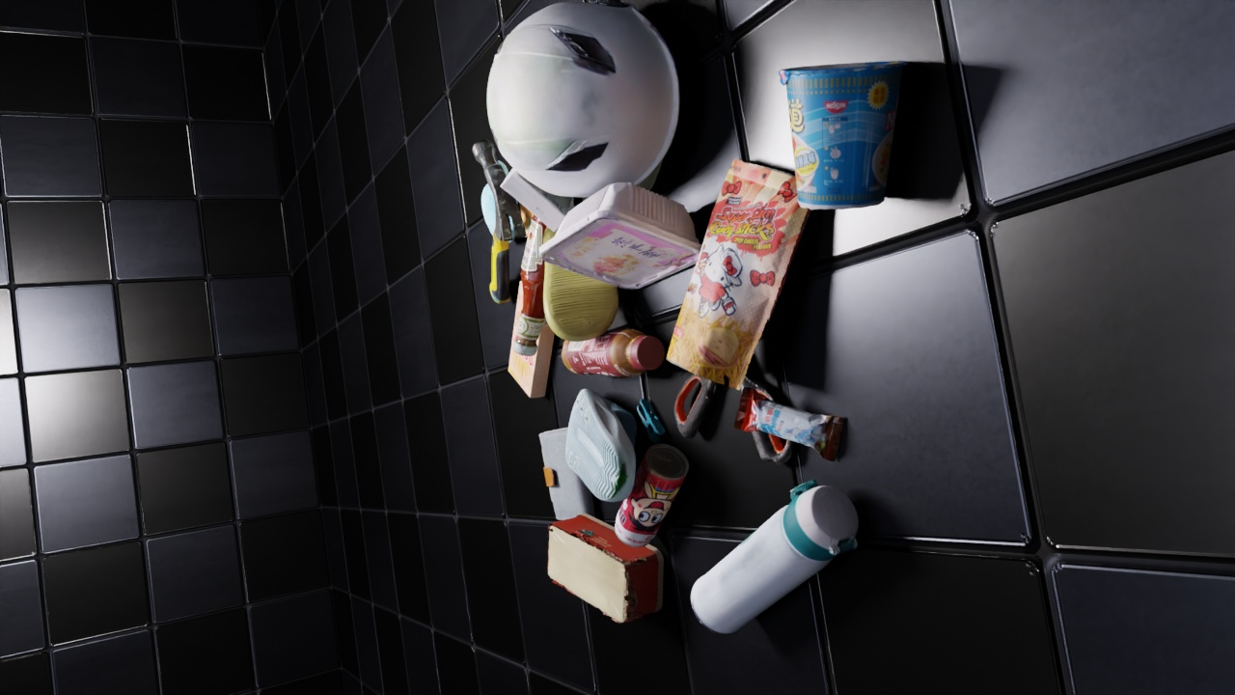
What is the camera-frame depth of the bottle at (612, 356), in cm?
108.7
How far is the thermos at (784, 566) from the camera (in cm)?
85.6
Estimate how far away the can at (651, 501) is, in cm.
104.8
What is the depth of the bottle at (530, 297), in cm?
121.2
